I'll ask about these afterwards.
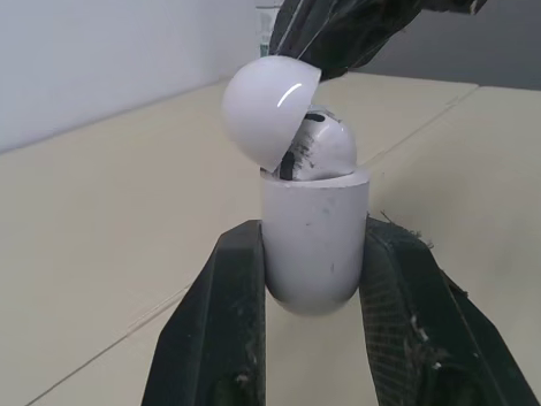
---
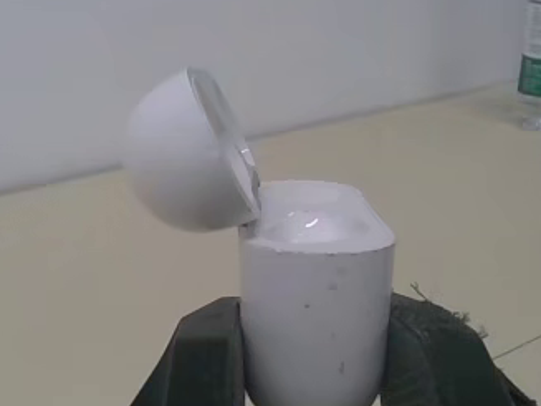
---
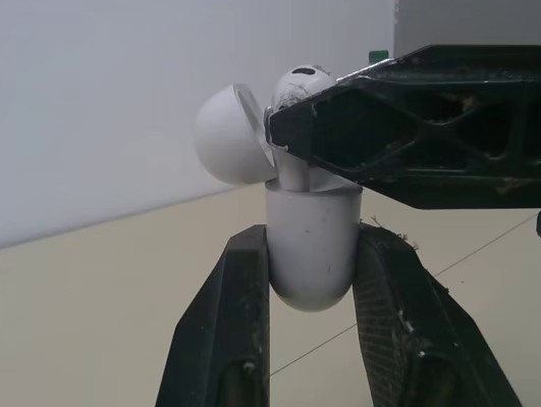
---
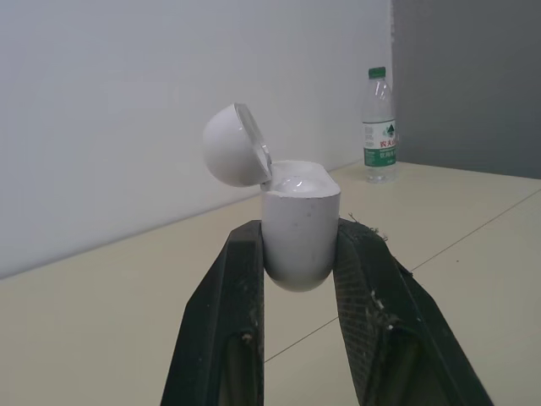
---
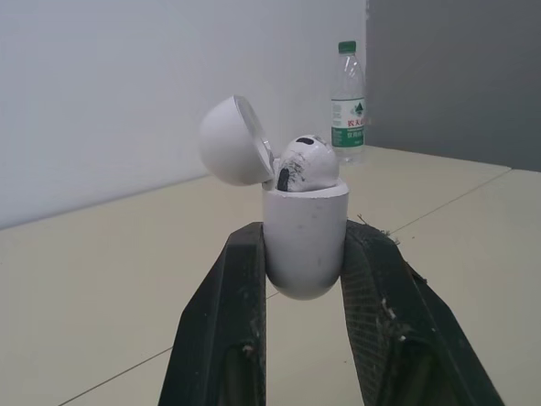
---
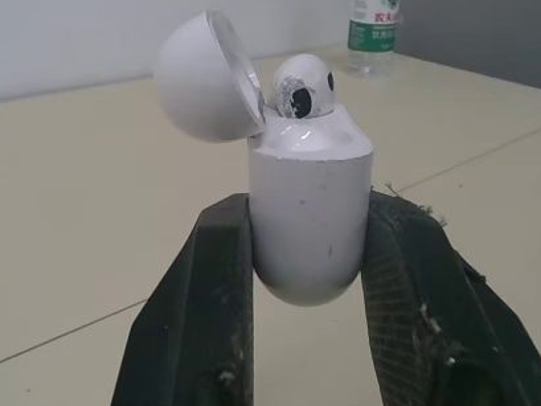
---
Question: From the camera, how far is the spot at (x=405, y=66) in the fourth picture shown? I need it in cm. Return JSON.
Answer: {"result_cm": 85.5}

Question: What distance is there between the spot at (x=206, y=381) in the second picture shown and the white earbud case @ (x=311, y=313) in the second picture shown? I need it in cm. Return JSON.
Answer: {"result_cm": 1.6}

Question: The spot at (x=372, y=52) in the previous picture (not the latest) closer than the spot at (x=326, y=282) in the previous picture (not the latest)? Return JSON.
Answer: {"result": false}

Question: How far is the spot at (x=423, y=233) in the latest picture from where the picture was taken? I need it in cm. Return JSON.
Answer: {"result_cm": 7.7}

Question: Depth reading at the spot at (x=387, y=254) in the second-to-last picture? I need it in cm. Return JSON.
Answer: {"result_cm": 7.4}

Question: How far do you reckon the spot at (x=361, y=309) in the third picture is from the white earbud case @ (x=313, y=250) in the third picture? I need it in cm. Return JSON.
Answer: {"result_cm": 1.6}

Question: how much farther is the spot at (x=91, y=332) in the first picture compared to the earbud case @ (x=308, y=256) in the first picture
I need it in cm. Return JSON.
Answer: {"result_cm": 17.2}

